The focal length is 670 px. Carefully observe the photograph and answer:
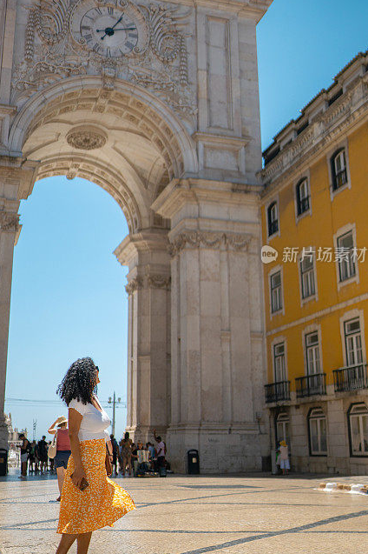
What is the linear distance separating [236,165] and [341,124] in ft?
21.8

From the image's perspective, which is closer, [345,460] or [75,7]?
[345,460]

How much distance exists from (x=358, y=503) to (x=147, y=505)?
354cm

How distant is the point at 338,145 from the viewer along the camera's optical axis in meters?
21.8

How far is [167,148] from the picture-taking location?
92.4 ft

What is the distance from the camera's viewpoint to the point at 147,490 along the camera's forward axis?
15.0 m

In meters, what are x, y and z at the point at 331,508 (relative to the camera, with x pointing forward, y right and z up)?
(10.65, 2.30, -3.59)

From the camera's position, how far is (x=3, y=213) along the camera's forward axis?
23.3m

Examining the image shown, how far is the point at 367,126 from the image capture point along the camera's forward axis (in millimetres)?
20073

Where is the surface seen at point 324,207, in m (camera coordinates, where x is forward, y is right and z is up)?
(22.41, 4.66, 2.31)

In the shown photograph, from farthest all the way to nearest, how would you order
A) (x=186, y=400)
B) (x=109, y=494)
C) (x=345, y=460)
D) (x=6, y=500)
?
1. (x=186, y=400)
2. (x=345, y=460)
3. (x=6, y=500)
4. (x=109, y=494)

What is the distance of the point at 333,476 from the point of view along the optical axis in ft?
66.0

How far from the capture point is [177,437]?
24.6 m

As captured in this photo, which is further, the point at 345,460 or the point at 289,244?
the point at 289,244

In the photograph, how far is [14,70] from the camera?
25.2 m

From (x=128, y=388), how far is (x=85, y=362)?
2862 cm

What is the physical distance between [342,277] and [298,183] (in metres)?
5.01

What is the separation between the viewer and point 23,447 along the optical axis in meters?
24.0

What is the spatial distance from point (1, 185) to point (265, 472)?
13781 mm

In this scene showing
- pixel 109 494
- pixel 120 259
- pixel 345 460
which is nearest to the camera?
pixel 109 494

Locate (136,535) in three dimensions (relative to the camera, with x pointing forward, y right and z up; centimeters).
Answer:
(767, -53, -291)

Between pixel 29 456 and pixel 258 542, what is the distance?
19888 millimetres
